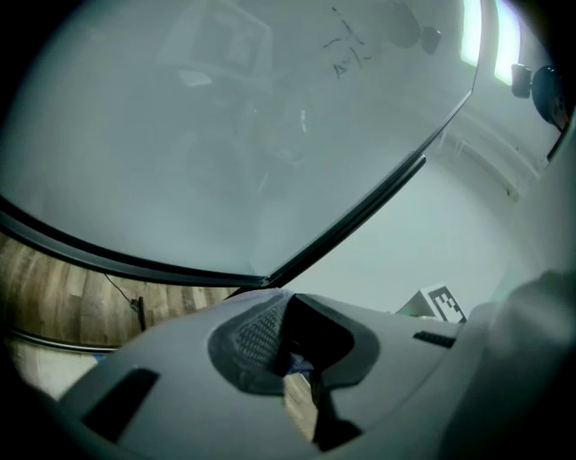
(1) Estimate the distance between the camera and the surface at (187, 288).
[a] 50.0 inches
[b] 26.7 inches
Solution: [b]
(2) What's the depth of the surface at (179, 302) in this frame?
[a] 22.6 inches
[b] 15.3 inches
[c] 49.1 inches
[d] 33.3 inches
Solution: [a]
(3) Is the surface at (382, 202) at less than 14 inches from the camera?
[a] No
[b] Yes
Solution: [b]
